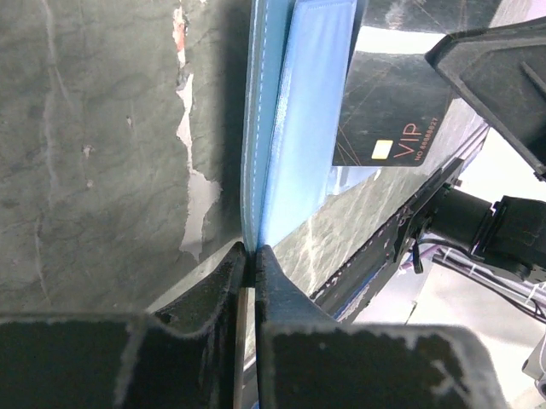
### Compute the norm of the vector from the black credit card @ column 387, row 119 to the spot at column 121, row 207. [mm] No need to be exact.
That's roughly 123 mm.

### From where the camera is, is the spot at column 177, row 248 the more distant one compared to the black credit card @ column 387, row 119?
no

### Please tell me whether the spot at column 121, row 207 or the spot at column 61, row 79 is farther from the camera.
I'd go with the spot at column 121, row 207.

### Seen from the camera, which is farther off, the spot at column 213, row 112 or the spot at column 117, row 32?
The farther one is the spot at column 213, row 112.

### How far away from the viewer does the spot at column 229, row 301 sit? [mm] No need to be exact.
88 mm or so.

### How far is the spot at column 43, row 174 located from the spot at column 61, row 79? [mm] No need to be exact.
They're about 22 mm apart.

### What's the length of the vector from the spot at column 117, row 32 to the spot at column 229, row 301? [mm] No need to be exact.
That's roughly 68 mm.

